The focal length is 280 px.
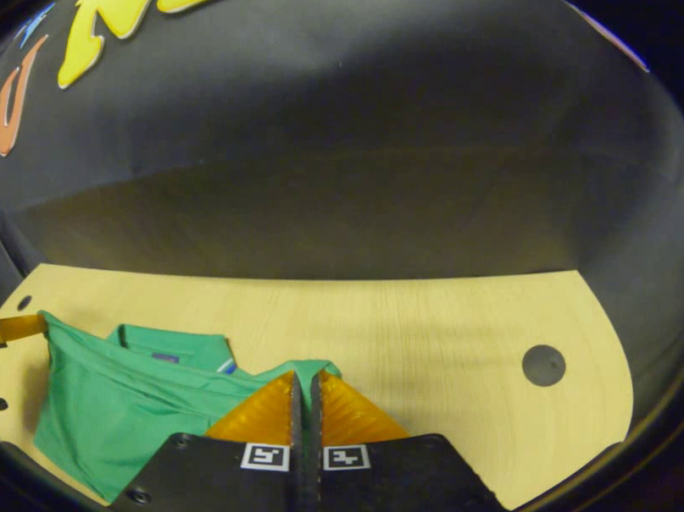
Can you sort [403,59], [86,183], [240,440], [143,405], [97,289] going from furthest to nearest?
[97,289], [86,183], [143,405], [403,59], [240,440]

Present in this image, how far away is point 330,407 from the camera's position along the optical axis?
10.2 cm

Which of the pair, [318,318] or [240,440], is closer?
[240,440]

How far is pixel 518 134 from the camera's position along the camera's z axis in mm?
153

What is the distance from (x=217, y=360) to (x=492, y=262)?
0.31 meters

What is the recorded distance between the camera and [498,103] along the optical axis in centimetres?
13.7

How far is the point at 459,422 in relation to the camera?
159mm

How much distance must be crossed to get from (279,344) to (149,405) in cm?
14.4

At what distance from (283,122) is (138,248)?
0.893 ft

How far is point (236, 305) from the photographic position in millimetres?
282

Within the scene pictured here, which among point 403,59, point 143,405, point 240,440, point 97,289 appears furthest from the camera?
point 97,289

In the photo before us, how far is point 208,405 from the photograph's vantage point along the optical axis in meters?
0.17

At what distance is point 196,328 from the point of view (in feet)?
0.82

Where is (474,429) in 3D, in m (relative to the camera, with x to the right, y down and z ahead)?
(0.110, 0.153, 0.151)

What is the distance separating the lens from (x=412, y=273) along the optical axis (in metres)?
0.29

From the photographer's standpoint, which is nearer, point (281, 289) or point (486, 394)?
point (486, 394)

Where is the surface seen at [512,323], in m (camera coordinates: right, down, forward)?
(0.182, 0.079, 0.235)

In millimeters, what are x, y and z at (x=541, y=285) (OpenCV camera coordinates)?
(256, 42, 273)

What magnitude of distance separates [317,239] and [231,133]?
0.442 ft

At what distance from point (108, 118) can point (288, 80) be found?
177mm

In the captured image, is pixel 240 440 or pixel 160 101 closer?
pixel 240 440

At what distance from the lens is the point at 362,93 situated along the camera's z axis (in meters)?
0.14

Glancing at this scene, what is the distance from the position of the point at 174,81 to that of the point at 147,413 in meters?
0.31
